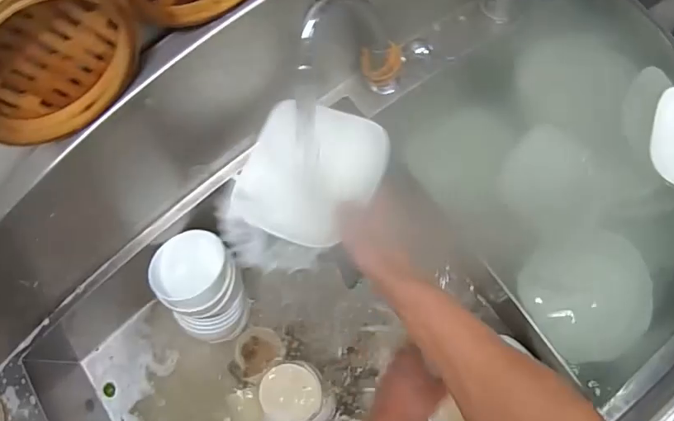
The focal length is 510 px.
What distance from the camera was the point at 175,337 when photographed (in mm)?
756

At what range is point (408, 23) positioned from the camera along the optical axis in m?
0.621

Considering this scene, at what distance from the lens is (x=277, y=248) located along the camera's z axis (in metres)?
0.506

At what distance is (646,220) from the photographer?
588 millimetres

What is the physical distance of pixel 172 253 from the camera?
2.169 ft

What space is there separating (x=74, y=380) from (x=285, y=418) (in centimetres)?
38.3

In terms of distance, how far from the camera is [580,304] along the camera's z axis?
552 millimetres

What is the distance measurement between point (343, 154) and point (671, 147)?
16.65 inches

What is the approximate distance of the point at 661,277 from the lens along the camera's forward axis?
1.891 ft

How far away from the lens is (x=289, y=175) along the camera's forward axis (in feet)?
1.731

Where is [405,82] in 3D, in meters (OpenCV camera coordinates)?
(0.085, -0.164, 0.634)

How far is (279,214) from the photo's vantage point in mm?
531

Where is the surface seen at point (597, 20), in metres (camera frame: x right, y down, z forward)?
(0.368, -0.283, 0.635)

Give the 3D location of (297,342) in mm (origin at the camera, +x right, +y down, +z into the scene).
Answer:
(-60, 189, 720)
